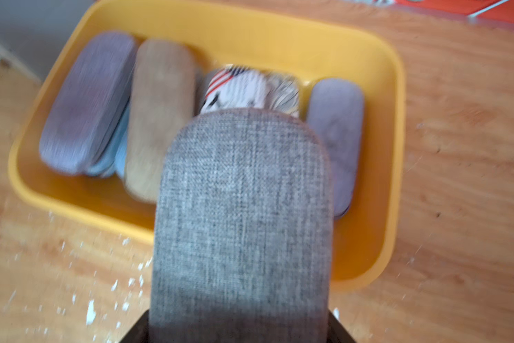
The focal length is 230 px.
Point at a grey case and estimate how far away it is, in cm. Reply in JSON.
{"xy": [241, 218], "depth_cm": 7.3}
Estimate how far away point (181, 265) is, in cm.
7.3
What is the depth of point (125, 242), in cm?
27.0
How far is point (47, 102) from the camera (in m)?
0.247
